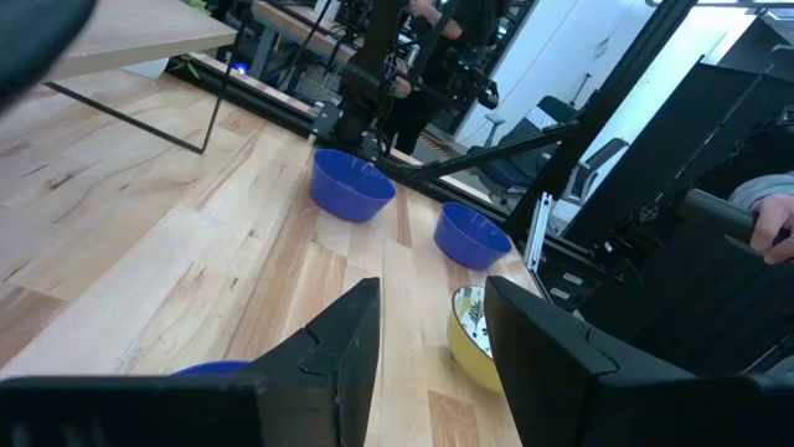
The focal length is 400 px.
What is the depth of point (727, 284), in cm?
199.6
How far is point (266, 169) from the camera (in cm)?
52.9
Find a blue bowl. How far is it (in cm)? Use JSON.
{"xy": [362, 198], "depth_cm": 49.8}
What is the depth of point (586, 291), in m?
0.854
